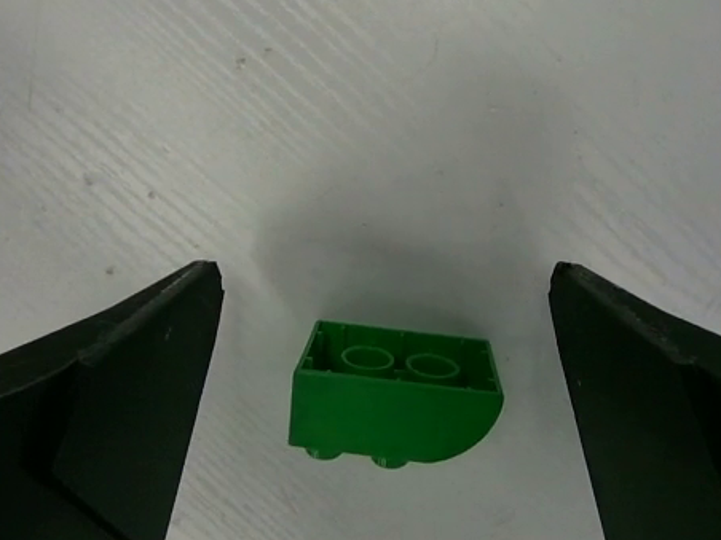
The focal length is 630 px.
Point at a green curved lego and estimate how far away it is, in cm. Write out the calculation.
Location: (393, 397)
Edge pixels: (294, 387), (500, 411)
Size in the image = √((500 − 294)² + (411 − 387)²) = 207 px
True size ≈ 4.6 cm
Distance = focal length × true size / size in the image = 630 × 4.6 / 207 = 14.0 cm
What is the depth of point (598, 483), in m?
0.12
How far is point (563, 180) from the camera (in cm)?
16.0
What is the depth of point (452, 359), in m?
0.16
